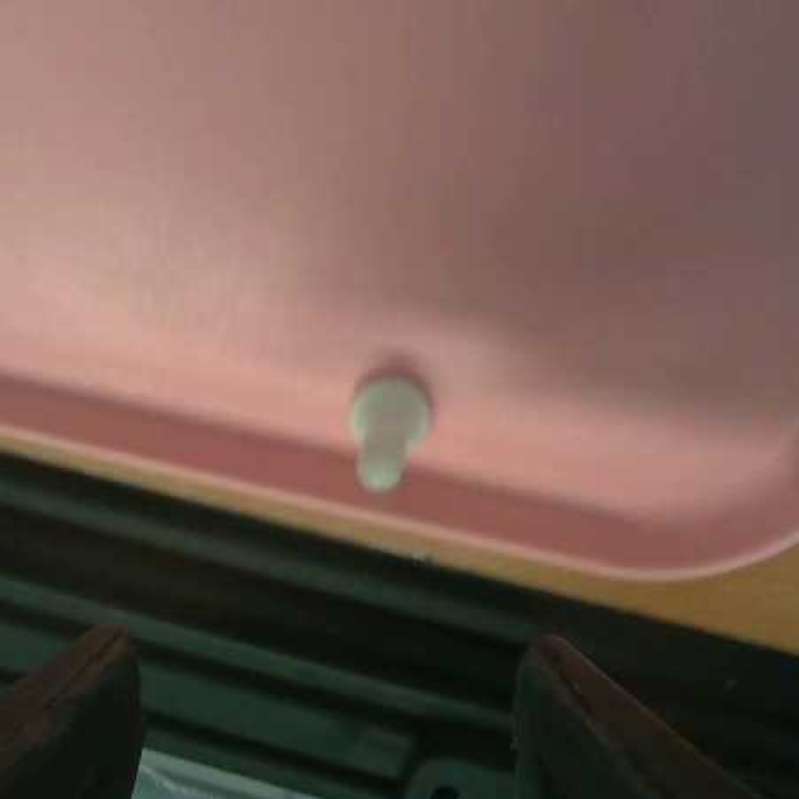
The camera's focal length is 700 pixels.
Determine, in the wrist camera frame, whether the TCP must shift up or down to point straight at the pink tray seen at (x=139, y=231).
up
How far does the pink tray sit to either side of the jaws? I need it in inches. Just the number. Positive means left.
+1.4
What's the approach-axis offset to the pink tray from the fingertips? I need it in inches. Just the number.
2.3
